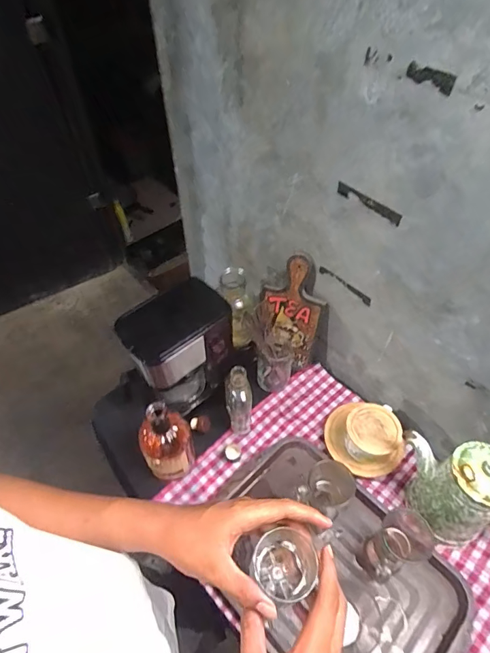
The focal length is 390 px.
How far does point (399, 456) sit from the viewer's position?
0.78 meters

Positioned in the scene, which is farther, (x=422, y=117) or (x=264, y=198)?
(x=264, y=198)

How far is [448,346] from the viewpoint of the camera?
662 millimetres

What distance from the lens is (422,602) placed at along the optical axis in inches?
26.01

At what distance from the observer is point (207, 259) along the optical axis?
118.8 centimetres

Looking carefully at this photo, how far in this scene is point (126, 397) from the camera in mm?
912

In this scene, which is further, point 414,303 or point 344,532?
point 344,532

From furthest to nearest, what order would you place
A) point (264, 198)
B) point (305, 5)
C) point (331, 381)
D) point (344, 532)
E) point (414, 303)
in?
point (331, 381), point (264, 198), point (344, 532), point (414, 303), point (305, 5)

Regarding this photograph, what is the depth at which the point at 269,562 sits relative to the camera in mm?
375

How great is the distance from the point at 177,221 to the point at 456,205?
2.37m

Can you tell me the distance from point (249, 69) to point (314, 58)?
137mm

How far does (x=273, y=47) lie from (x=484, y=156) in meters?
0.38

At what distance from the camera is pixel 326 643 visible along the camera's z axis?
0.30 m

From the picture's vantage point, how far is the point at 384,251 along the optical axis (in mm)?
653

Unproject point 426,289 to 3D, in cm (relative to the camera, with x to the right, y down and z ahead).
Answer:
(29.2, -6.0, 63.4)

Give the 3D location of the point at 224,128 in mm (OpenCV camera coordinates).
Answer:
(-43, -412, 818)

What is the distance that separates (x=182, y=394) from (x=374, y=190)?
1.776ft

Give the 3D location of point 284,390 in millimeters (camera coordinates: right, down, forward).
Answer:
(93, 151, 923)

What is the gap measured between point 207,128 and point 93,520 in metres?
0.79

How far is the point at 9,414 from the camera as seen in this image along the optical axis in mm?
1888

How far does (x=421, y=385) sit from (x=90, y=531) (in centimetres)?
62.4

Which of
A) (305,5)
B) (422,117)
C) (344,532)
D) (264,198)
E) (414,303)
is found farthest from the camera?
(264,198)
